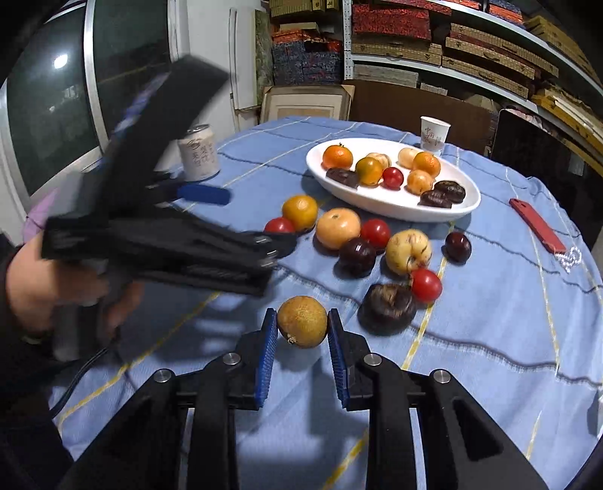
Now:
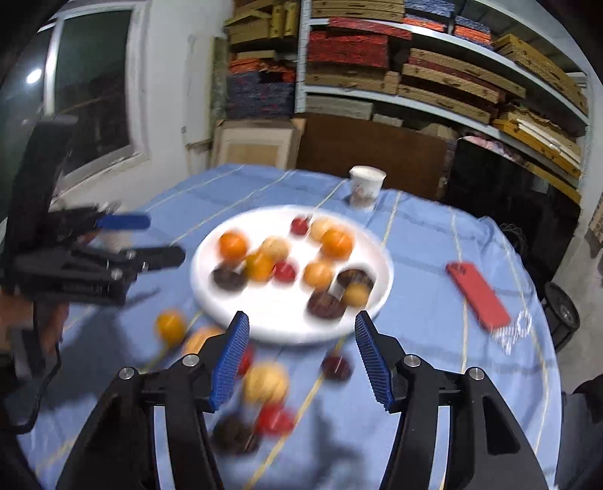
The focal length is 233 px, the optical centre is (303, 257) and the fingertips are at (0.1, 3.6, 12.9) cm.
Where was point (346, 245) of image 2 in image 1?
[436, 165]
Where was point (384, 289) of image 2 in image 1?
[475, 196]
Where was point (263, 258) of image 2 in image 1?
[374, 162]
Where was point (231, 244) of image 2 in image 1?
[340, 154]
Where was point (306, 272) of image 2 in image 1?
[410, 179]
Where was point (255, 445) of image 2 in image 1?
[414, 308]
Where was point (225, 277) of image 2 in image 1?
[338, 179]
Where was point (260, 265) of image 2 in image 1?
[374, 168]
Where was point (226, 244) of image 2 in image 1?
[334, 154]
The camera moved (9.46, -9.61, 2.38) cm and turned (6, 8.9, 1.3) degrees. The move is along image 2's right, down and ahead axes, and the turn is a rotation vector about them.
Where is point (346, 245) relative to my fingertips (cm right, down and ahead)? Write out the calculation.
In image 1: (436, 165)
Lens distortion: too large to triangulate
Estimated depth ≈ 31.2 cm
Right of the camera = (x - centre x) * depth / focal length = (346 - 303) * 31.2 / 233 = 5.8 cm
Down from the camera = (y - centre y) * depth / focal length = (245 - 257) * 31.2 / 233 = -1.6 cm
From the fingertips = (right, down, depth) - fingertips = (5.8, -1.6, 31.2) - (0.1, 3.6, 12.9) = (5.7, -5.2, 18.3) cm
Between the fingers? no
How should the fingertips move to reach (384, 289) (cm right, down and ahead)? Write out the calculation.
In image 1: (475, 196)
Lens distortion: too large to triangulate
Estimated depth ≈ 25.6 cm
Right of the camera ≈ 9.4 cm
Down from the camera ≈ 3.8 cm
From the fingertips = (right, down, depth) - fingertips = (9.4, 3.8, 25.6) - (0.1, 3.6, 12.9) = (9.3, 0.2, 12.7) cm
Between the fingers? no
